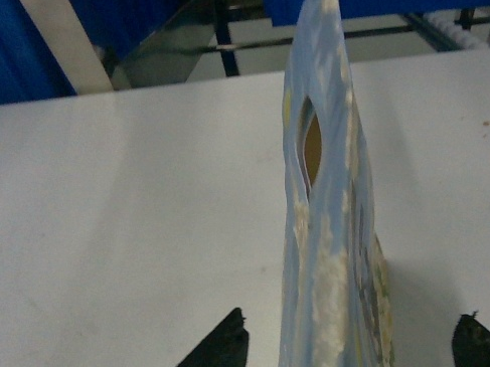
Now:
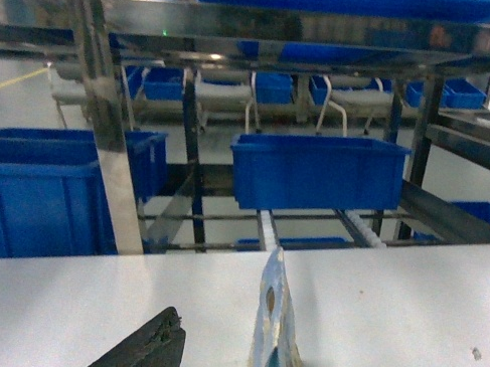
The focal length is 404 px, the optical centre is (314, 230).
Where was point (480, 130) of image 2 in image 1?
out of view
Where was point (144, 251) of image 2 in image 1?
[115, 88]
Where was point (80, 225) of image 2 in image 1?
[20, 55]
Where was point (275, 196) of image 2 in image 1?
hidden
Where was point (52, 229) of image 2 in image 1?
out of view
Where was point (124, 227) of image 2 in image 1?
[65, 44]
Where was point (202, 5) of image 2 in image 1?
out of view
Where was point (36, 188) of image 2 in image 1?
out of view
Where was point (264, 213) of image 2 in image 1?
hidden
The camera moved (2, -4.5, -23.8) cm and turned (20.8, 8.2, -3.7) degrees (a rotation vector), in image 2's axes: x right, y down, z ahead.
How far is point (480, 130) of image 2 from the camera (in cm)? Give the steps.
In image 1: out of view, so can't triangulate
Depth ≈ 104.2 cm
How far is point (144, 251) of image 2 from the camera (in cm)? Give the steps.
In image 1: (115, 88)
Lens distortion: small
Without the rotation = (115, 88) rotated by (-20.8, -8.2, 3.7) degrees = (59, 221)
Disparity in x = 59 − 144 = -85 px
Pixels from centre = 59 − 314 = -255 px
Depth = (focal length × move right − pixels from centre × move ahead) ÷ disparity = (404 × 2 − (-255) × (-23.8)) ÷ (-85) = (808 − 6069) ÷ (-85) = -5261 ÷ (-85) = 61.9 cm
